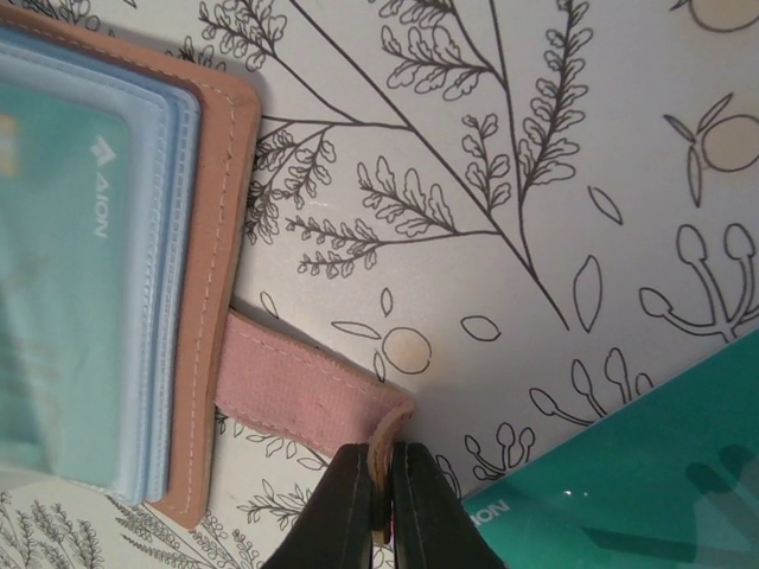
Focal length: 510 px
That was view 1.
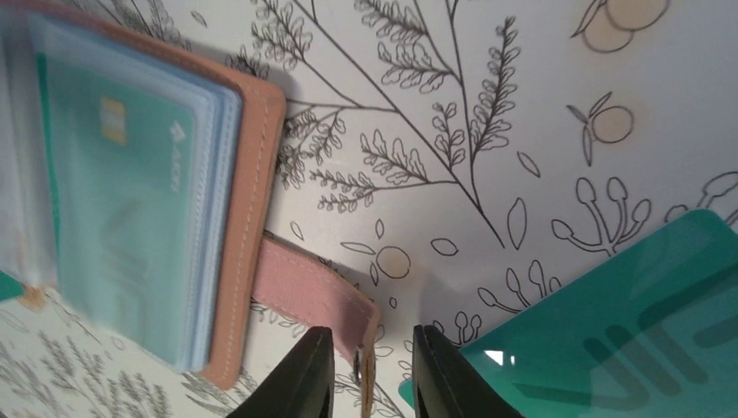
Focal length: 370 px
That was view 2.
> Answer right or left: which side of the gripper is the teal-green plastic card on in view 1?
Left
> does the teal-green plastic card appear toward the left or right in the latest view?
Left
